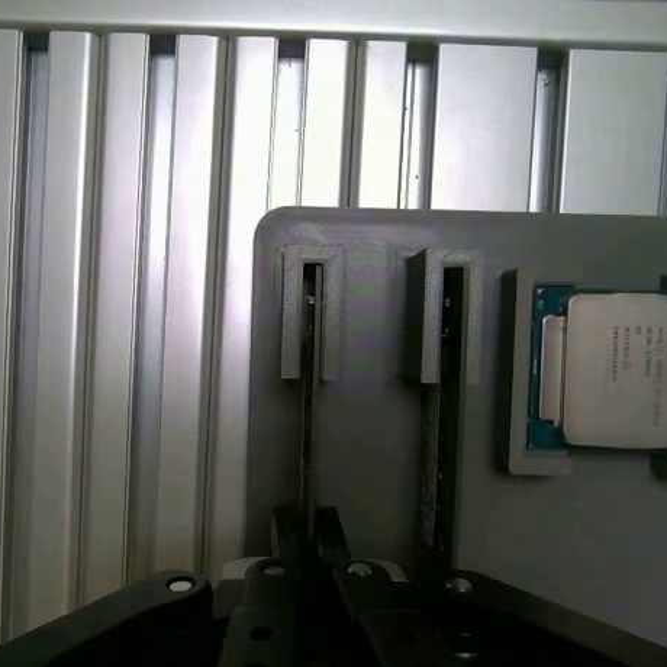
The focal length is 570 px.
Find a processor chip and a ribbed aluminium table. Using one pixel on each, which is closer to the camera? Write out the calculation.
Processor chip: at (621, 370), depth ≈ 15.2 cm
Ribbed aluminium table: at (10, 361), depth ≈ 18.1 cm
Comparison: 15.2 < 18.1
Closer to the camera: processor chip
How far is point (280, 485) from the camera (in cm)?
17.2
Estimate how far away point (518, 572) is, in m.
0.17
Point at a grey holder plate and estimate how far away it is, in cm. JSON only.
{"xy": [374, 477], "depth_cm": 16.9}
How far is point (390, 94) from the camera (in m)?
0.17
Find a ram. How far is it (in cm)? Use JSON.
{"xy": [306, 413], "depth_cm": 15.8}
